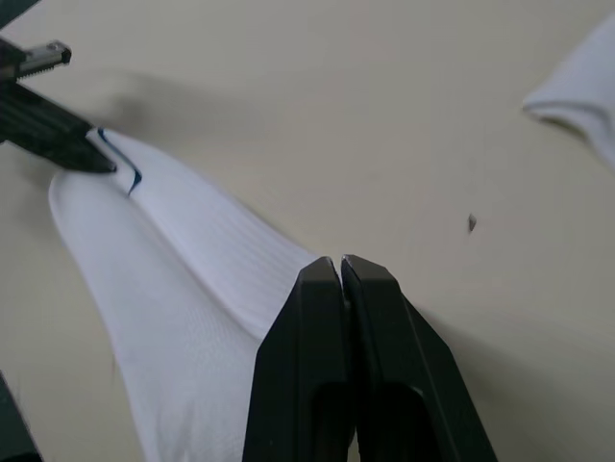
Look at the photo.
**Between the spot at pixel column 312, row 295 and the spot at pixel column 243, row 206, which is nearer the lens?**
the spot at pixel column 312, row 295

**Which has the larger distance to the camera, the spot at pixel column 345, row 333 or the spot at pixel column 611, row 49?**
the spot at pixel column 611, row 49

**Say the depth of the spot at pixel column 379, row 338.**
6.4 centimeters

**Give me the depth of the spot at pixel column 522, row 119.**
17.2 centimeters

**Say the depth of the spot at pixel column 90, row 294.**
17.8 centimeters

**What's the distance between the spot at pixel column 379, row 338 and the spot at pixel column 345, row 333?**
0.6 centimeters

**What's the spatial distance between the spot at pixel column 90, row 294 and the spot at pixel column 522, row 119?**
21.8 centimeters

